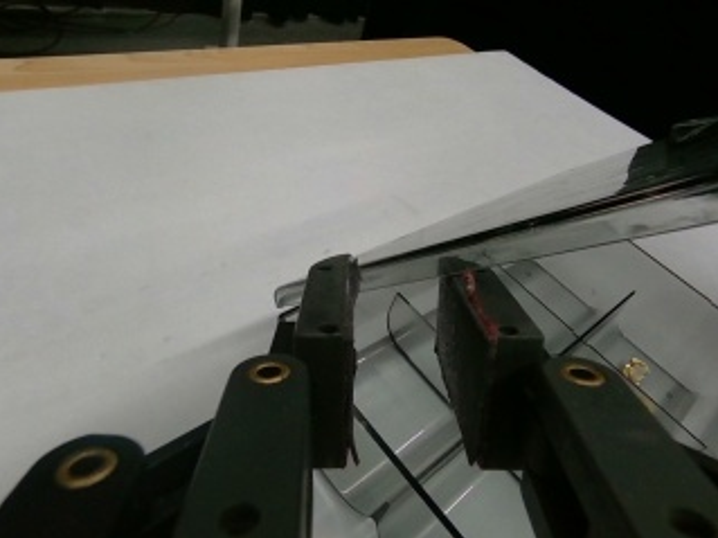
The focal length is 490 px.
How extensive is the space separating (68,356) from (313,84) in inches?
10.73

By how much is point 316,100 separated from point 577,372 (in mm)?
321

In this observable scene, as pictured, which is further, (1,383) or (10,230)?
(10,230)

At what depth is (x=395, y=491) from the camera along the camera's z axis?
169mm

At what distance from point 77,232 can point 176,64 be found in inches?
8.61

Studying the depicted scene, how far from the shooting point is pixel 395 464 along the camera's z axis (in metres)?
0.175

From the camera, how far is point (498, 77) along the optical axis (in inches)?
19.33

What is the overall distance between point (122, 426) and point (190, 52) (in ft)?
1.088

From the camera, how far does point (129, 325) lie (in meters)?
0.187

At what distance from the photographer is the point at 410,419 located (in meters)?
0.190

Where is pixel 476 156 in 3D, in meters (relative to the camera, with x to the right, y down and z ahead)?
(0.086, -0.083, 0.360)

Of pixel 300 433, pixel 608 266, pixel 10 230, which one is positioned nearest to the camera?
pixel 300 433

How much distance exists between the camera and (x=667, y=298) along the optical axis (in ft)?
0.990

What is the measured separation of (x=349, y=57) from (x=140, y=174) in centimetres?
28.0

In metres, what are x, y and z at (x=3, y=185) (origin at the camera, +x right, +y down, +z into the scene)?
(-0.162, -0.038, 0.218)

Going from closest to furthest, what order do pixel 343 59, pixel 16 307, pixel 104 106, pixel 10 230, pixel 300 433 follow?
pixel 300 433
pixel 16 307
pixel 10 230
pixel 104 106
pixel 343 59

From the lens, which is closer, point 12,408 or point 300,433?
point 300,433

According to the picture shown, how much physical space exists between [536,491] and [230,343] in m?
0.147

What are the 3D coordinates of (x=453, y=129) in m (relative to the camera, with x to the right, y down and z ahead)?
(0.073, -0.108, 0.381)

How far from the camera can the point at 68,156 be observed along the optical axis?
0.796ft

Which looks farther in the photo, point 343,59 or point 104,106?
point 343,59

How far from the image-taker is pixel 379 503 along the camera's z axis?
0.165 metres

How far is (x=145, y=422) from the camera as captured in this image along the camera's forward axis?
0.163 m
